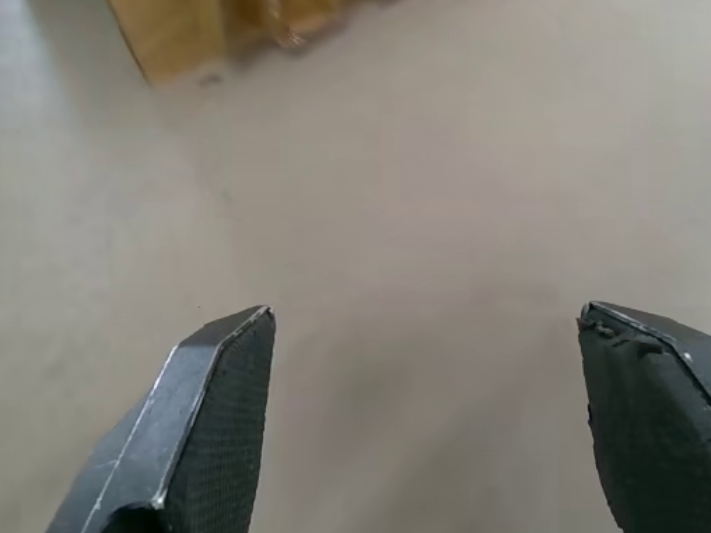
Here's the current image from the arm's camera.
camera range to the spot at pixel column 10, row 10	25.4 centimeters
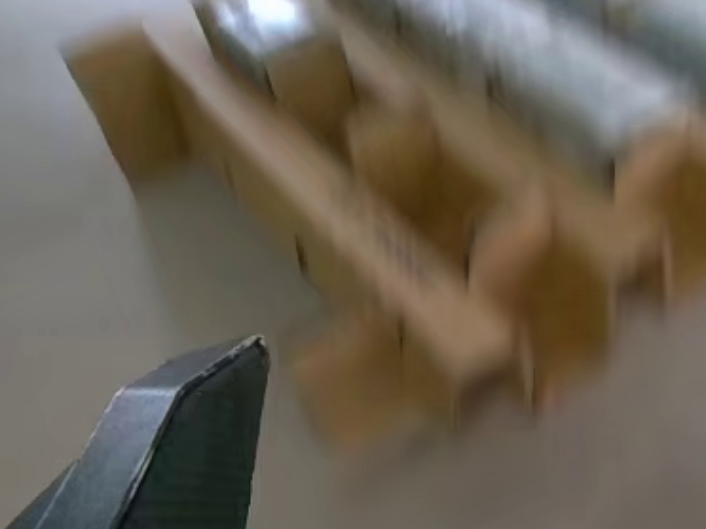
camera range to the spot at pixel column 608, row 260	17.0 centimeters
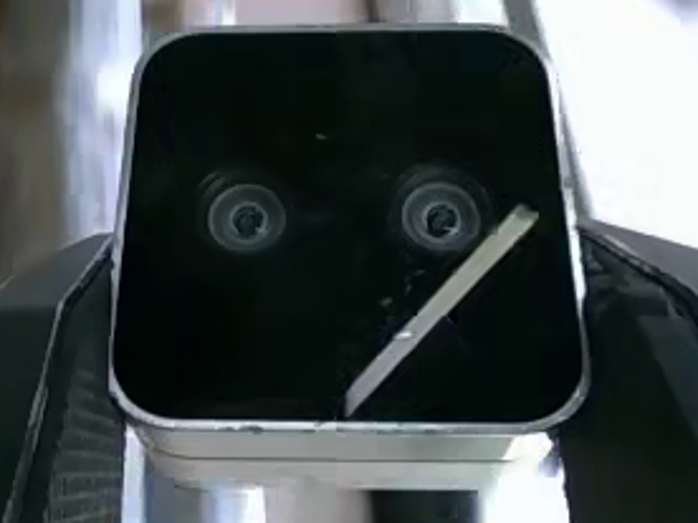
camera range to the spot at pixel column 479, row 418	8.6 centimeters
